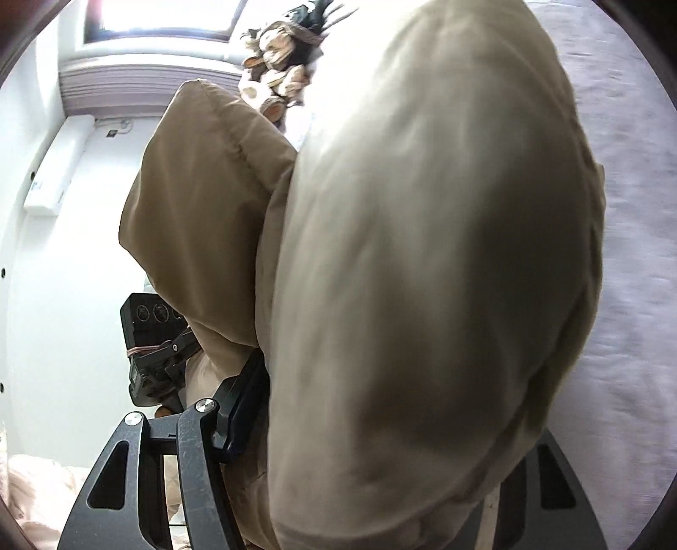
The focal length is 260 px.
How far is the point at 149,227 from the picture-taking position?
0.086 meters

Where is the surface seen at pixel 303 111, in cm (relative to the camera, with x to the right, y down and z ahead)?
(-6.5, -40.3, 49.4)

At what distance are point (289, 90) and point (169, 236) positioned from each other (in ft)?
2.483

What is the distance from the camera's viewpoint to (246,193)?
0.092m

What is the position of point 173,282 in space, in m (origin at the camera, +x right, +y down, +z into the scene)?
(-0.066, -0.003, 0.095)

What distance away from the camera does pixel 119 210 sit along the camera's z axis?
1383 mm

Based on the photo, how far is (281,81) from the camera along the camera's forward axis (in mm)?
586

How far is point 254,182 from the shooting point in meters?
0.094

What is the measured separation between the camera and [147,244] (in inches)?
3.47

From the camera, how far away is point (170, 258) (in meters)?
0.092

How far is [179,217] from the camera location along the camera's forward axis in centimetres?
8.8

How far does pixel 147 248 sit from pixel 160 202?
0.066 feet

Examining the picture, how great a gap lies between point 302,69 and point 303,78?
0.040m

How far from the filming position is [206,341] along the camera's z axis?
4.52 inches

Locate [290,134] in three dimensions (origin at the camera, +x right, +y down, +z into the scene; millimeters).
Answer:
(-102, -381, 558)
